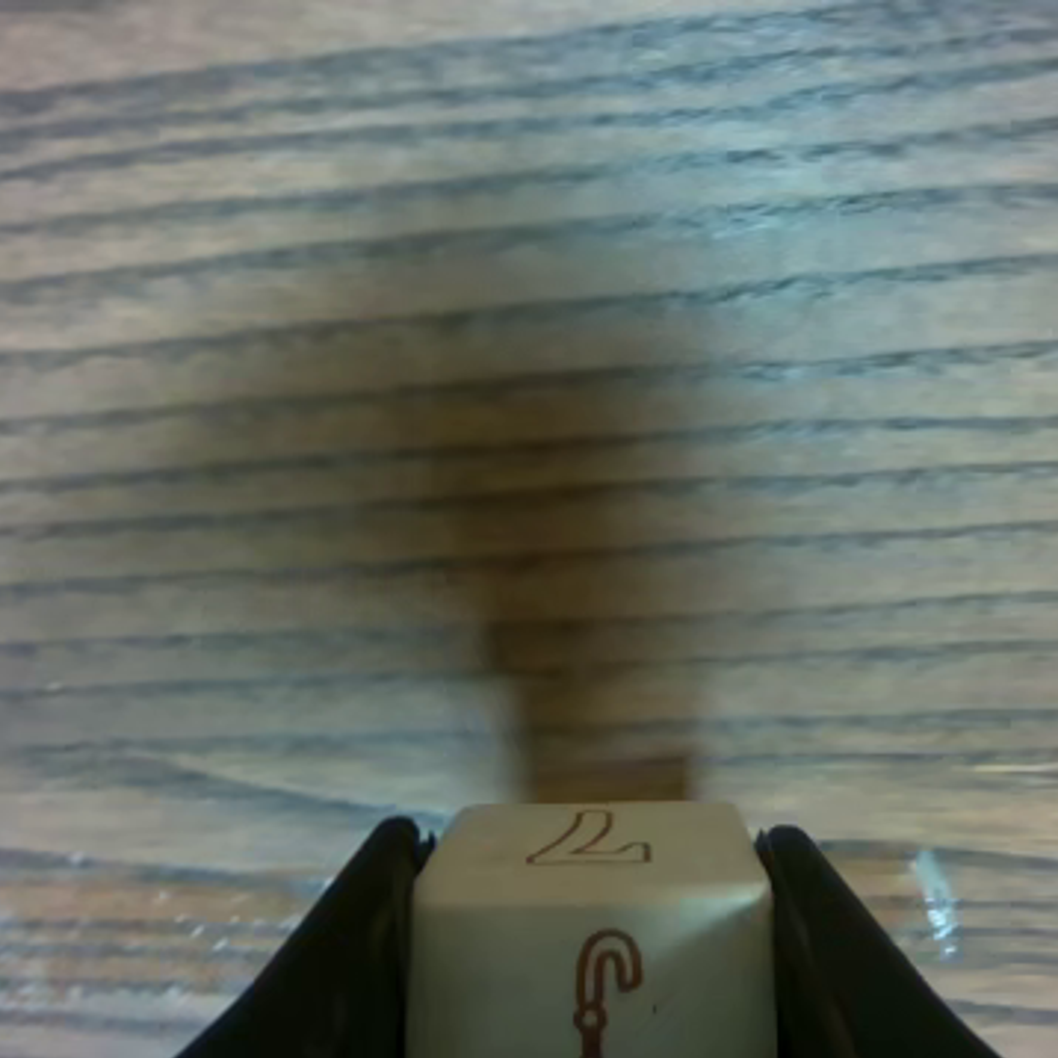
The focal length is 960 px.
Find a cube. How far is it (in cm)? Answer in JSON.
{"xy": [589, 911], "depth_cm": 7.7}
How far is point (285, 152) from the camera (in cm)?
11.2
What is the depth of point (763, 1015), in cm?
7.8
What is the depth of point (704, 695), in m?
0.124
